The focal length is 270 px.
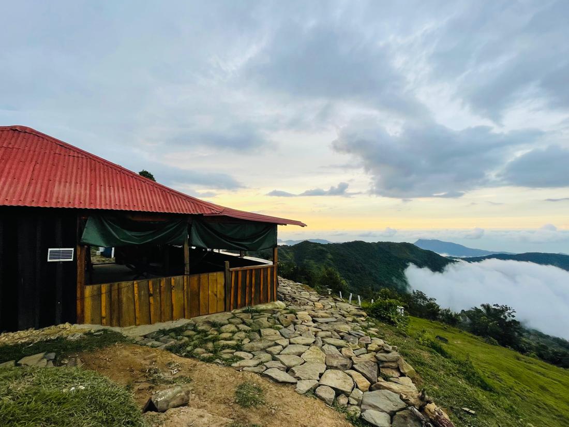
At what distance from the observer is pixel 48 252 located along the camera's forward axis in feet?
19.6

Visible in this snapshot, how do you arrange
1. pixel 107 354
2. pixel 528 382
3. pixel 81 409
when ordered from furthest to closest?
pixel 528 382 > pixel 107 354 > pixel 81 409

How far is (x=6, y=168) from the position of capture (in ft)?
20.3

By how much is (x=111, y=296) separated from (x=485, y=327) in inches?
1458

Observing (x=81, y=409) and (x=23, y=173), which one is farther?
(x=23, y=173)

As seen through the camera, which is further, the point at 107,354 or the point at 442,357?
the point at 442,357

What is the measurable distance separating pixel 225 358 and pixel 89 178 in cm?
558

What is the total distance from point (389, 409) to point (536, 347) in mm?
39888

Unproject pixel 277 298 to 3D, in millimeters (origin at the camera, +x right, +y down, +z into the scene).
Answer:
(-249, 3132, 9954)

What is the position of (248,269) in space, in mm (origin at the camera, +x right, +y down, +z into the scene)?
(-1120, 1795, 8574)

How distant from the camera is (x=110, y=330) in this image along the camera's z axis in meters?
6.11

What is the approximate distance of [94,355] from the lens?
478 centimetres

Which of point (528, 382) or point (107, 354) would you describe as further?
point (528, 382)

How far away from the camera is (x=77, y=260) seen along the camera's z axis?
6.20 meters

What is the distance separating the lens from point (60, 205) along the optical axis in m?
5.84

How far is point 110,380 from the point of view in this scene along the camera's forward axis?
12.3 feet

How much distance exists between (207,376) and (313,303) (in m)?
6.15

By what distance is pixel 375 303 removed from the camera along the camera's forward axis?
9911mm

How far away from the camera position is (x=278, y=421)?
11.0ft

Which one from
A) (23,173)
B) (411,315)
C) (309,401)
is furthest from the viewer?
(411,315)

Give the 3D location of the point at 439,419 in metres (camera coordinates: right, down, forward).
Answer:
(1.98, 2.64, 3.40)

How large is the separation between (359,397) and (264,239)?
18.4 feet

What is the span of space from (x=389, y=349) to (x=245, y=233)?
5040 millimetres
